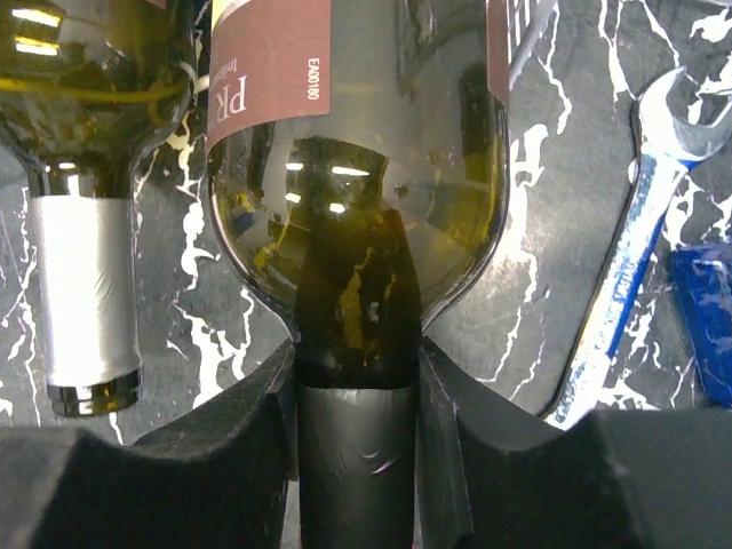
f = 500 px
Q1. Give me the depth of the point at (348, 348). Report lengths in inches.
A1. The depth is 4.2 inches.

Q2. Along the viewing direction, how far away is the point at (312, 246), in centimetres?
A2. It's about 9.9 centimetres away.

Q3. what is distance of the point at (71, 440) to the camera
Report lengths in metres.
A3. Roughly 0.035 metres from the viewpoint.

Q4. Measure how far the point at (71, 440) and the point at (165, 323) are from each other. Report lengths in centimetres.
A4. Around 17.8 centimetres.

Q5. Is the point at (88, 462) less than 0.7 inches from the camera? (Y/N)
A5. N.

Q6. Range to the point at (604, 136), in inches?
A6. Somewhere near 7.4 inches.

